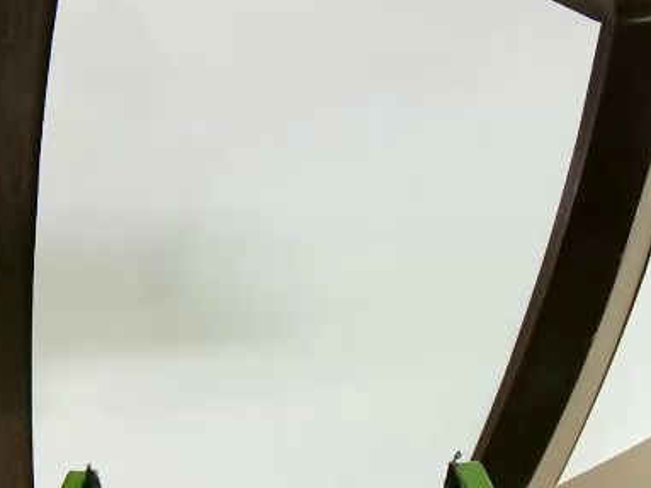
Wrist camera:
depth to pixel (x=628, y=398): 41.2 cm
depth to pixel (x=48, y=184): 15.1 cm
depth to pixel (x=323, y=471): 25.0 cm
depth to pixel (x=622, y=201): 26.5 cm
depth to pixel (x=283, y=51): 17.3 cm
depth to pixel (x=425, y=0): 19.2 cm
